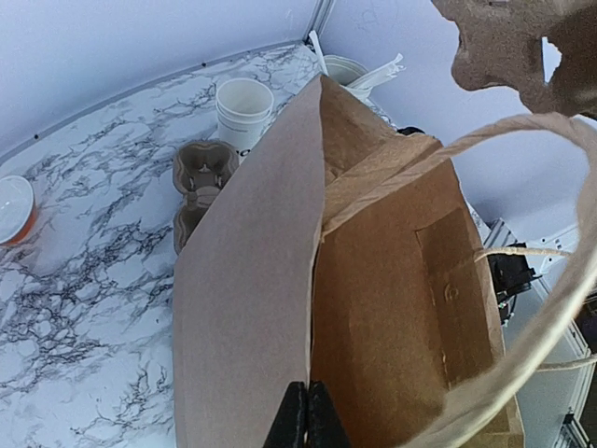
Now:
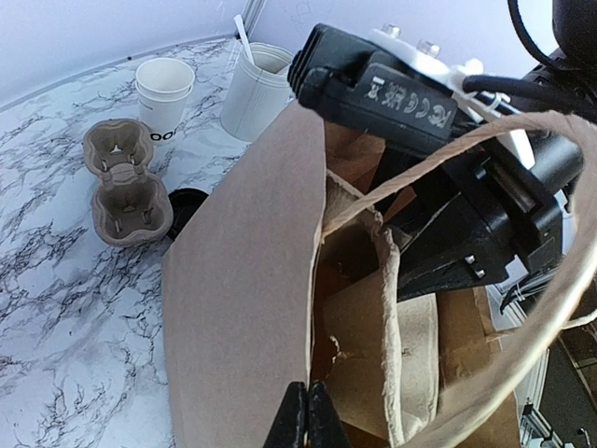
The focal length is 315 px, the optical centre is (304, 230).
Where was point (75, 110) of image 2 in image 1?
[156, 115]
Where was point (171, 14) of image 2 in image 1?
[242, 23]
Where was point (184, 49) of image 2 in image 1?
[256, 56]
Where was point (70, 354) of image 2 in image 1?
[156, 339]
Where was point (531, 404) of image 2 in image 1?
[572, 414]
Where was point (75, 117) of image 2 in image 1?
[157, 122]
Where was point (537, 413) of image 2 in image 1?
[577, 424]
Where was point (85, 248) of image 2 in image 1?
[172, 245]
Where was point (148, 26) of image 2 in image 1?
[221, 34]
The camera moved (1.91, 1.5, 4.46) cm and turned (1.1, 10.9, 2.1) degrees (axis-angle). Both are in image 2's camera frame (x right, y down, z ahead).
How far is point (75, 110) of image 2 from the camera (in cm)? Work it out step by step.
In image 1: (156, 115)
Lens distortion: too large to triangulate
Estimated depth ≈ 43.0 cm
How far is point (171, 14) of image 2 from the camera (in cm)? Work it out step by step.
In image 1: (242, 23)
Lens distortion: too large to triangulate
Estimated depth ≈ 55.0 cm
